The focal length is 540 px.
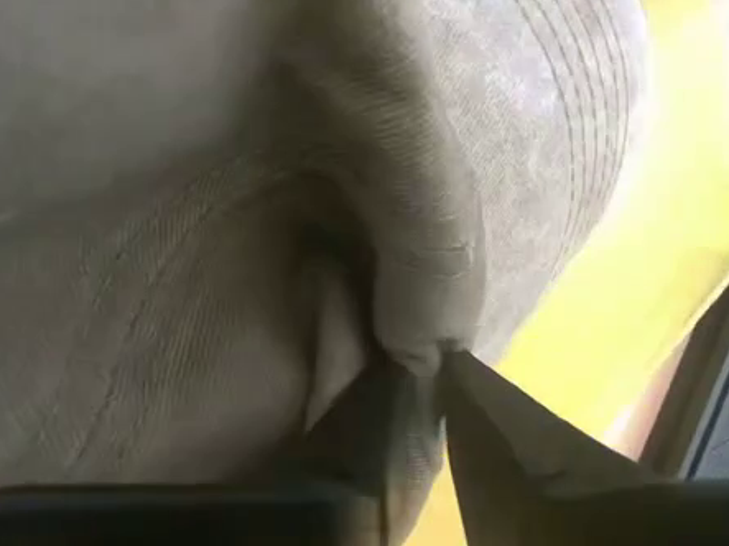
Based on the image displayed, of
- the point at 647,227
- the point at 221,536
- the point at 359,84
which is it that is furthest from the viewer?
the point at 647,227

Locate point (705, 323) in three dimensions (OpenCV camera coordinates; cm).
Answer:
(17.3, 2.5, 26.4)

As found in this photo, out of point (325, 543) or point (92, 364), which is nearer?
point (325, 543)

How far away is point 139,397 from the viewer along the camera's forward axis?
10.2cm

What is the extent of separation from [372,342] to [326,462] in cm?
4.3

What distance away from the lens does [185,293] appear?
0.338 ft

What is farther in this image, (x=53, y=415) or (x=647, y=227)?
(x=647, y=227)

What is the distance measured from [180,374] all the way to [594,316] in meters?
0.131

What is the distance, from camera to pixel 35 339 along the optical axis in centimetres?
9.9

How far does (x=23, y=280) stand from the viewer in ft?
0.322

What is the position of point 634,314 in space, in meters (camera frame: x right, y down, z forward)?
(0.090, 0.014, 0.174)

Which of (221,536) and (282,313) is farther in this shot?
(282,313)

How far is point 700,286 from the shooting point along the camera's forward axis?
176 mm

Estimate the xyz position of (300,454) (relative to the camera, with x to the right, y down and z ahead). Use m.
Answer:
(-0.008, 0.022, 0.064)

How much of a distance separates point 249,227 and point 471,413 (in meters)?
0.055

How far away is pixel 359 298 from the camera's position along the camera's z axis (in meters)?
0.104

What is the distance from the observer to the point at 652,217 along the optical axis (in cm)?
17.4

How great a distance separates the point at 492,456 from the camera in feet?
0.243

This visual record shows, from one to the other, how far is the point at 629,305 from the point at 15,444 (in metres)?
0.171

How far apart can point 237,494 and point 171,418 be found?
0.077 meters

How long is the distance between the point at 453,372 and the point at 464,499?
0.021 meters

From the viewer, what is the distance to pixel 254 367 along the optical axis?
10.5cm

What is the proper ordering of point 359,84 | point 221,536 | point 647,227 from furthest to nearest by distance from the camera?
point 647,227 → point 359,84 → point 221,536
